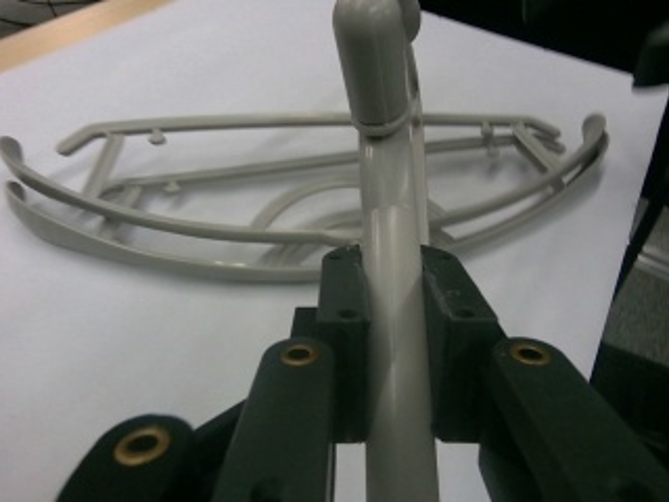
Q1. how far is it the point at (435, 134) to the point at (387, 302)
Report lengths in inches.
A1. 12.1 inches

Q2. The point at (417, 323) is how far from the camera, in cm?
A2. 9.2 centimetres

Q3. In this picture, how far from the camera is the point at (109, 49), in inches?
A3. 16.8 inches

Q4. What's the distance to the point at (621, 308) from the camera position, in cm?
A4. 99.3 centimetres

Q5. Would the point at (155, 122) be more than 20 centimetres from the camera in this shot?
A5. yes

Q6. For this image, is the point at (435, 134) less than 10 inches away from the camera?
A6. no

